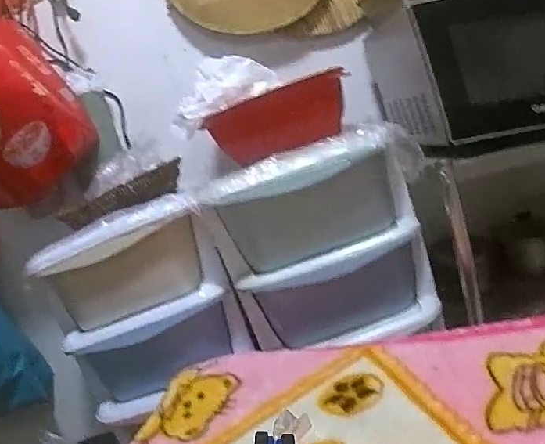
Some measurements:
Of the point at (130,182) and the point at (111,86), is the latter farther from the camera? (Y/N)
Y.
I need to know if the point at (515,193) is closer than 19 in to the camera. (Y/N)
N.
Find the distance between the point at (111,86) and the point at (123,375).
Approx. 26.3 in.
Is the point at (123,375) further back in the scene than the point at (295,41)? (Y/N)
N.
Find the depth of the point at (242,247).
Approx. 33.0 in.
Does the point at (105,30) sit beyond the 60 in mark from the camera? (Y/N)
N.
